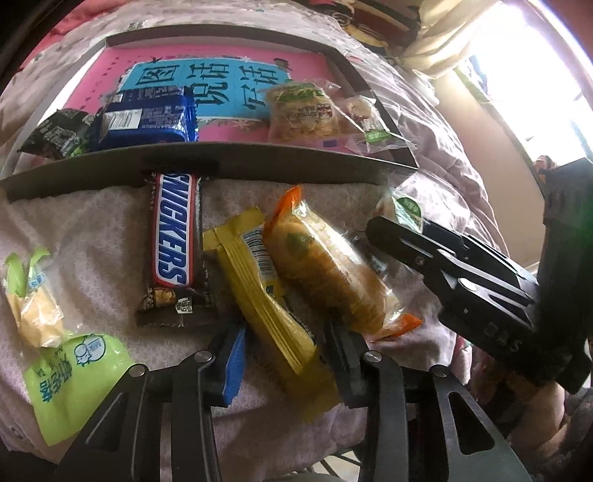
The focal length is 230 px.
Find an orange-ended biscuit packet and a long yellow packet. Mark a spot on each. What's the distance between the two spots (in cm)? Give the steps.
Orange-ended biscuit packet: pixel (326, 267), depth ≈ 9.9 cm
Long yellow packet: pixel (267, 297), depth ≈ 9.6 cm
Difference in the image plane ≈ 2.8 cm
Depth difference = 9.9 - 9.6 = 0.3 cm
Distance = sqrt(difference in the image plane^2 + depth difference^2) = sqrt(2.8^2 + 0.3^2) = 2.8 cm
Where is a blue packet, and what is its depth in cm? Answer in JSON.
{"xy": [145, 119], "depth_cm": 9.0}
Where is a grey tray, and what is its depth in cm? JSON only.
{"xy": [259, 163], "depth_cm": 11.4}
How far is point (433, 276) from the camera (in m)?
0.096
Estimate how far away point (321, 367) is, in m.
0.090
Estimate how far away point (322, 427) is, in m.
0.106
